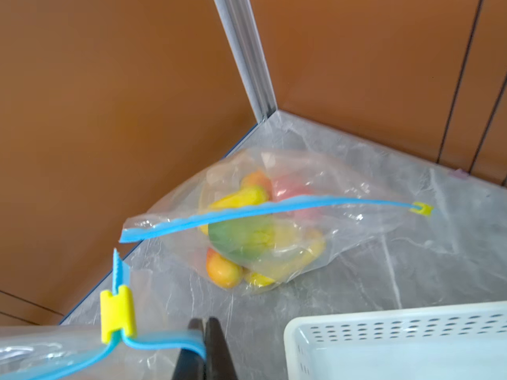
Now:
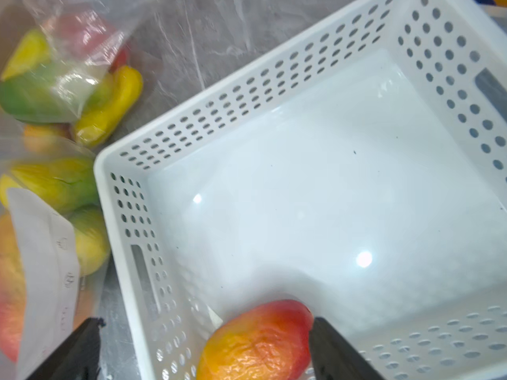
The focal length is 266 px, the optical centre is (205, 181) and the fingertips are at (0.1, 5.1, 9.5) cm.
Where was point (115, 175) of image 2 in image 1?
[297, 346]
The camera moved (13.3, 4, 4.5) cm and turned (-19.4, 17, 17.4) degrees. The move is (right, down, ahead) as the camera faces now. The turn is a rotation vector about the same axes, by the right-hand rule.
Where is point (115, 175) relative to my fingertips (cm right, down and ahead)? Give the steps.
In image 1: (297, 346)
Lens distortion: small
Without the rotation = (297, 346) rotated by (19.4, -17, -17.4) degrees = (234, 217)
Disparity in x = 234 - 115 = 119 px
Pixels from centre = 234 - 205 = 29 px
Depth = (focal length · move right - pixels from centre · move ahead) / disparity = (266 · 13.3 - 29 · 4.5) / 119 = (3537.8 - 130.5) / 119 = 3407.3 / 119 = 28.6 cm
Right of the camera = (x - centre x) · depth / focal length = (115 - 205) · 28.6 / 266 = -9.7 cm
Down from the camera = (y - centre y) · depth / focal length = (175 - 181) · 28.6 / 266 = -0.6 cm
Offset = (right, down, depth) - fingertips = (-9.7, -0.6, 28.6) - (0.1, 5.1, 9.5) = (-9.8, -5.7, 19.1) cm
Between the fingers? no
